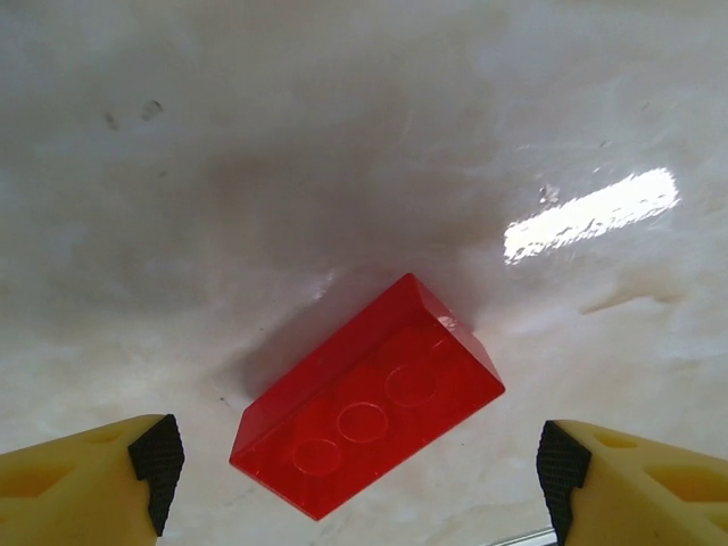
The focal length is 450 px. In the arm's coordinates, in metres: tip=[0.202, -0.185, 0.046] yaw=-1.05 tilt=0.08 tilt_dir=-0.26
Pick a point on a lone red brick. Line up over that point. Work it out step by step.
Lone red brick: pixel (370, 415)
Going straight down, the gripper lands at: (357, 399)
Error right in the picture ≈ 0.004 m
Error up in the picture ≈ -0.005 m
Picture right, in the arm's axes = (cos(yaw), sin(yaw)) = (cos(-1.05), sin(-1.05)) = (0.498, -0.867)
Picture up, in the arm's axes = (-sin(yaw), cos(yaw)) = (0.867, 0.498)
Move = error right * picture right + error up * picture up = 0.004 * (0.498, -0.867) + (-0.005) * (0.867, 0.498) = (-0.002, -0.006) m
Goal = tip + move = (0.202, -0.185) + (-0.002, -0.006) = (0.200, -0.191) m
Distance to move = sqrt((-0.002)^2 + (-0.006)^2) = 0.006 m
Lined up to begin with (within 0.02 m)? 0.006 < 0.02, so yes
